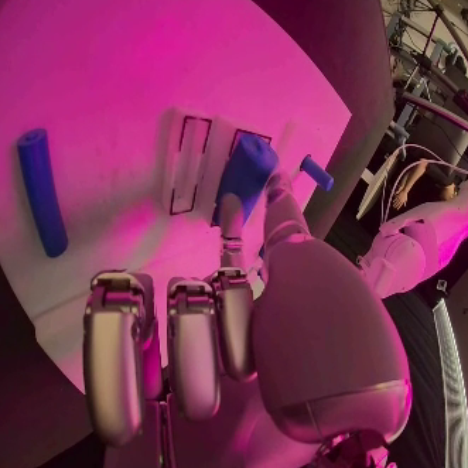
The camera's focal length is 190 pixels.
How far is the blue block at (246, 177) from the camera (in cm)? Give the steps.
Real span: about 2.9 cm
Opposite edges: (225, 170), (265, 184)
Span in pixels = sqrt((265 - 225)^2 + (184 - 170)^2) = 42 px
Depth = focal length * real span / span in pixels = 190 * 2.9 / 42 = 13.1 cm
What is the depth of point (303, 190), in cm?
28.5
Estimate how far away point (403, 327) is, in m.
1.393
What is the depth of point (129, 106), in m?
0.072
